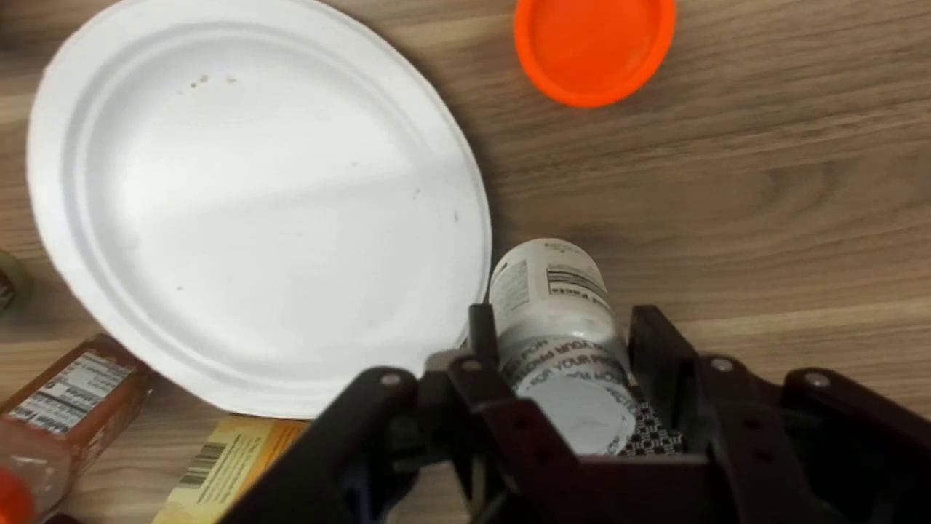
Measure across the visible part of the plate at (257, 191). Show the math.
Real size: about 22.3 cm
Edge pixels: (33, 208), (487, 208)
Size in pixels = 487 - 33 = 454 px
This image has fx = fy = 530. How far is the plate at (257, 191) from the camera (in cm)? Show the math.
Distance from the camera = focal length * real size / size in pixels = 530 * 22.3 / 454 = 26.0 cm
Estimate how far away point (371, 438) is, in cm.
9.9
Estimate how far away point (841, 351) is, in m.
0.28
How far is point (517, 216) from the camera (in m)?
0.26
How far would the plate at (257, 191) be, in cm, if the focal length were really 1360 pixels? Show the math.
Distance from the camera = focal length * real size / size in pixels = 1360 * 22.3 / 454 = 66.8 cm
